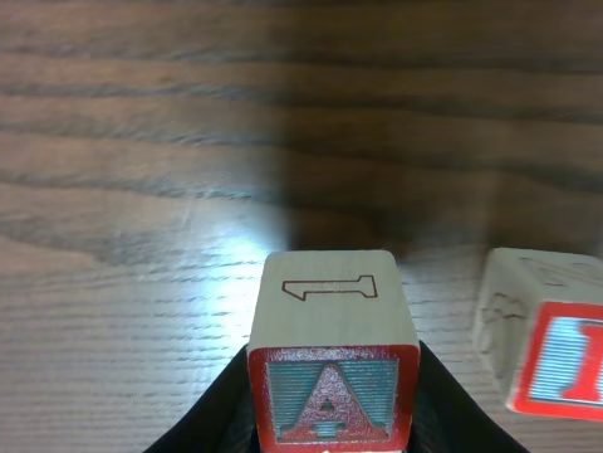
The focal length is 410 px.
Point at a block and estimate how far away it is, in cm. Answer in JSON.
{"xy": [573, 329], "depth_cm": 8.6}
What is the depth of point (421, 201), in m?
0.110
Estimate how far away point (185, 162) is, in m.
0.110
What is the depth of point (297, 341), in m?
0.072
